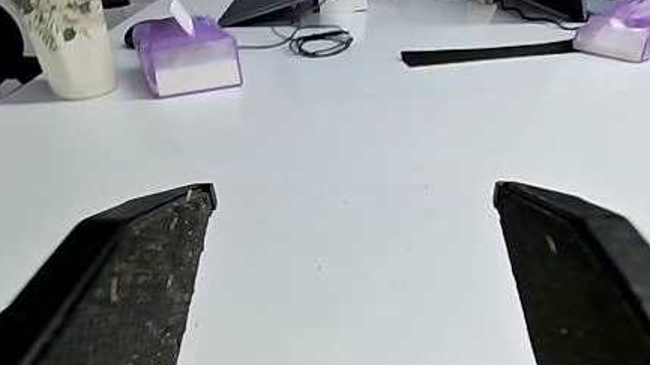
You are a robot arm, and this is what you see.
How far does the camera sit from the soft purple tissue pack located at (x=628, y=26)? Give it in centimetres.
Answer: 62
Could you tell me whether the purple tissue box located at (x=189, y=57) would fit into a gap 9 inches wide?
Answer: Yes
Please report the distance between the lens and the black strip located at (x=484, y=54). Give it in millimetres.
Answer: 644
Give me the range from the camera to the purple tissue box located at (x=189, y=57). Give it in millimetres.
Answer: 500
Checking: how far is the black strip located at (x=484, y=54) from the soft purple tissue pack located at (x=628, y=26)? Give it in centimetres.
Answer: 19
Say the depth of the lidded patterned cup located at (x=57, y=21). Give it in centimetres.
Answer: 45
